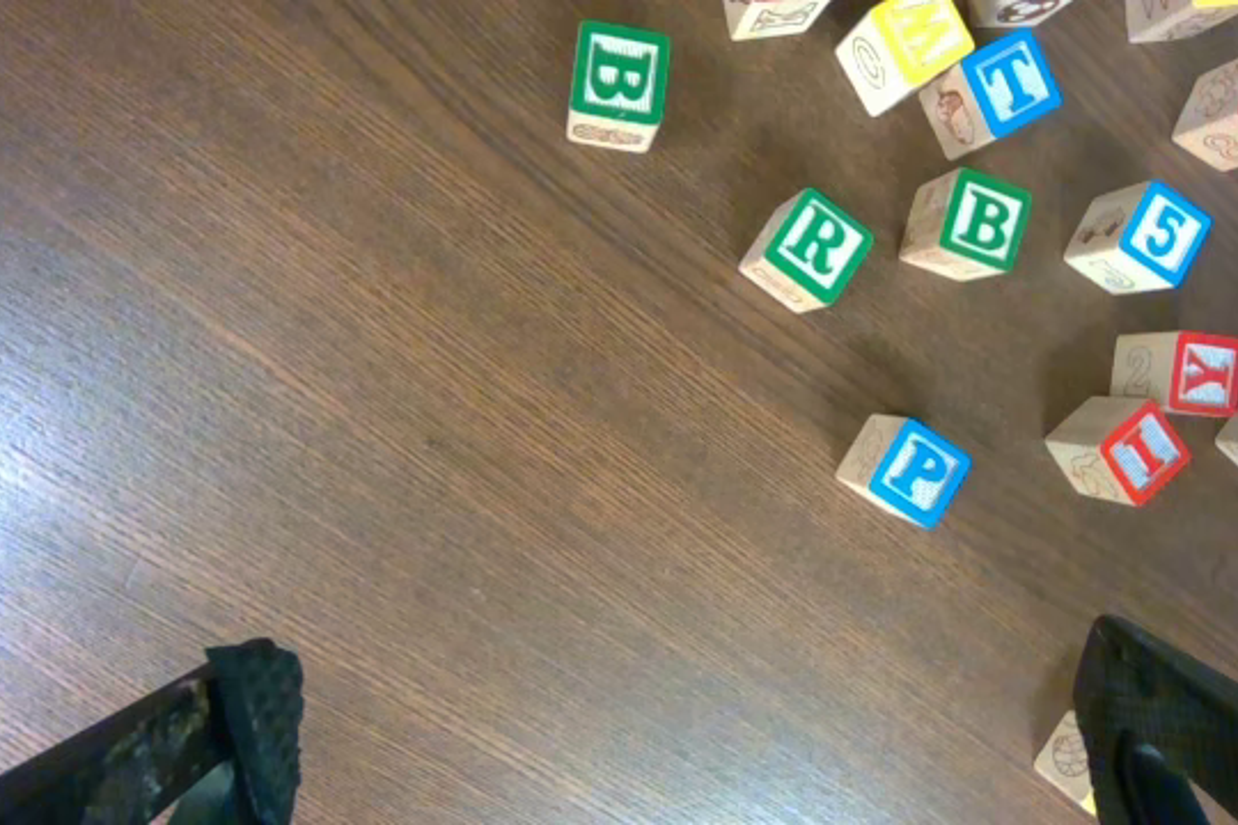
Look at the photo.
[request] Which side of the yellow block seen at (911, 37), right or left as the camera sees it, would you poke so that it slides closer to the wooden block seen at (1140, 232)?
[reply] Left
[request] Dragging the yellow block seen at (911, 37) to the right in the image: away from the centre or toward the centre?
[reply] Away from the centre
